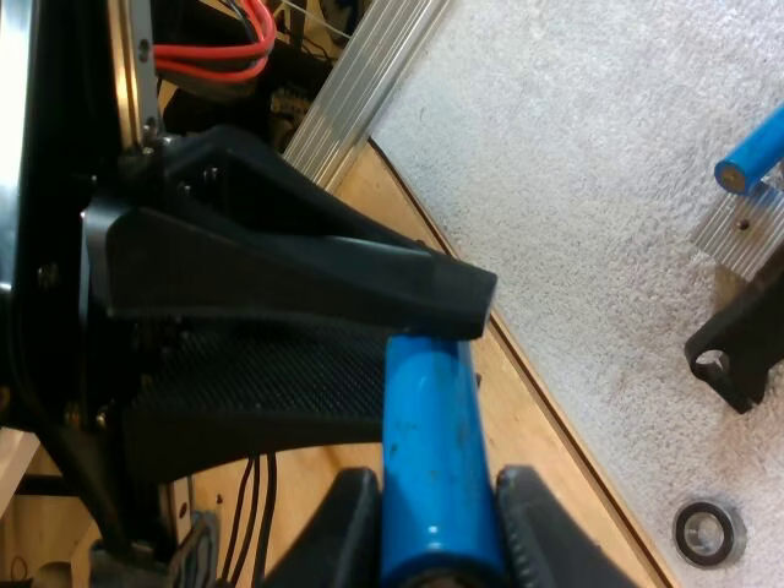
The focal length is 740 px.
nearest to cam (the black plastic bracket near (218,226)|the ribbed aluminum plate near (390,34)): the black plastic bracket
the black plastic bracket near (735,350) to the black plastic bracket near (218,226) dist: 25.7 cm
